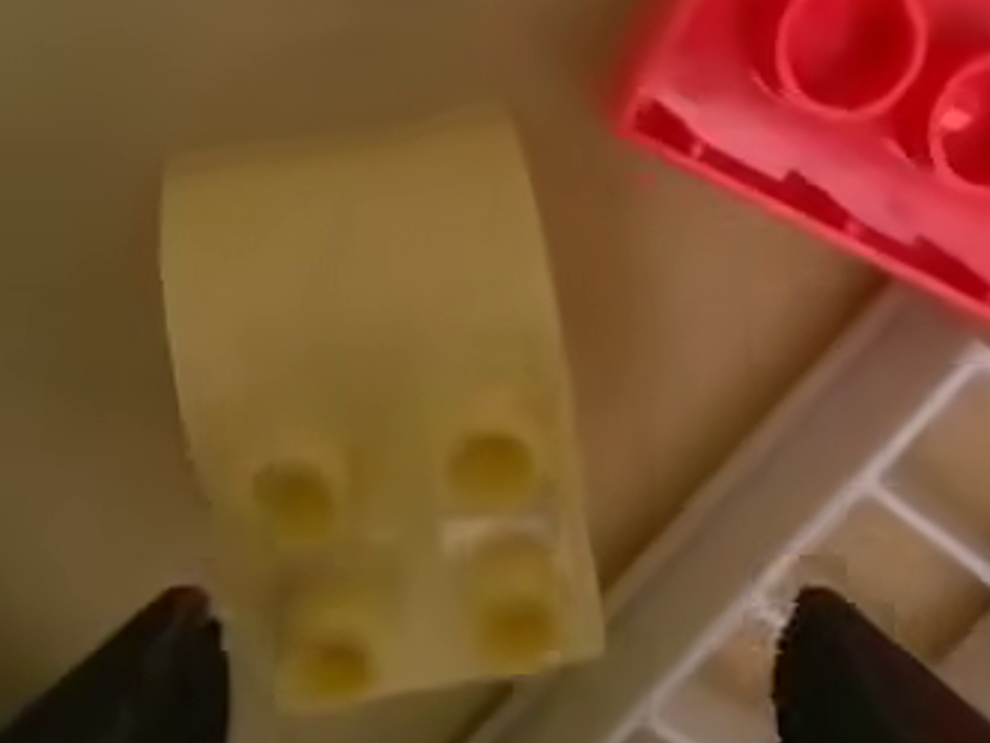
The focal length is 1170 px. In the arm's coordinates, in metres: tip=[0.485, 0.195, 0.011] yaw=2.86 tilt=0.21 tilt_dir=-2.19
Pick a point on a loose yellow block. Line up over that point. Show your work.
Loose yellow block: pixel (368, 401)
Going straight down, the gripper lands at: (489, 598)
Offset right in the picture: about -0.010 m
Offset up in the picture: about 0.019 m
Picture right, in the arm's axes = (cos(yaw), sin(yaw)) = (cos(2.86), sin(2.86)) = (-0.961, 0.278)
Picture up, in the arm's axes = (-sin(yaw), cos(yaw)) = (-0.278, -0.961)
Move = offset right * picture right + offset up * picture up = -0.010 * (-0.961, 0.278) + 0.019 * (-0.278, -0.961) = (0.004, -0.021) m
New position = tip + move = (0.485, 0.195) + (0.004, -0.021) = (0.489, 0.174) m
Distance to move = sqrt(0.004^2 + (-0.021)^2) = 0.021 m
Lined up before moving (within 0.02 m)? 0.021 >= 0.02, so no
